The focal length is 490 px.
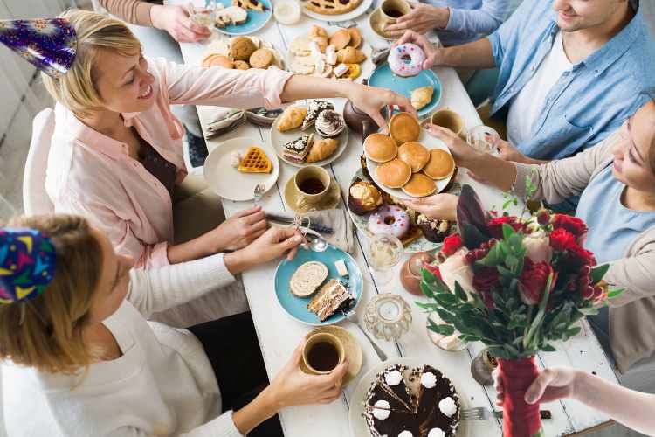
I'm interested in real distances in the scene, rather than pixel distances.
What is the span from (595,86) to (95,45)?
1.62 m

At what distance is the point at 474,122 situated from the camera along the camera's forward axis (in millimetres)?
1806

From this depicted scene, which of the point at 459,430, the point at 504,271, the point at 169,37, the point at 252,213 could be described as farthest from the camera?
the point at 169,37

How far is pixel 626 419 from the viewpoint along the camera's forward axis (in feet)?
3.52

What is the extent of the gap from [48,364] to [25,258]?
288mm

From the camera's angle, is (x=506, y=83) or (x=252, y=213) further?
(x=506, y=83)

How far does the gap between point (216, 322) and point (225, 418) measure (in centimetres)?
44

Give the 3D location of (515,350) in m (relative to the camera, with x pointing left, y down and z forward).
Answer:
(-0.35, 0.25, 0.92)

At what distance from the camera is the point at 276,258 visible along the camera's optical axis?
5.13 ft

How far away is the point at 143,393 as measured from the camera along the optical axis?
4.16 feet

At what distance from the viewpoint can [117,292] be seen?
45.6 inches

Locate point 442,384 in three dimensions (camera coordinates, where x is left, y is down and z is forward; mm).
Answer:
(-301, 434, 1295)

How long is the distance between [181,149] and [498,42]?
4.64 feet

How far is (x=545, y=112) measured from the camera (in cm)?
188

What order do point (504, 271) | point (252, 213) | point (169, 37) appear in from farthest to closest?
point (169, 37)
point (252, 213)
point (504, 271)

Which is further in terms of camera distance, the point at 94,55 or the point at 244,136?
the point at 244,136

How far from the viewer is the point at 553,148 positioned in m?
1.93

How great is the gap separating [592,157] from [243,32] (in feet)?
4.58

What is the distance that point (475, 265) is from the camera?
2.92ft

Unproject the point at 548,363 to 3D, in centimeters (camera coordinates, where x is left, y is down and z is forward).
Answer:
(-60, 39, 134)

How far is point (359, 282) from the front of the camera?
1496 mm

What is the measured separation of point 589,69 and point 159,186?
1.55 meters

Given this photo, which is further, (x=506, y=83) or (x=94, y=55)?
(x=506, y=83)
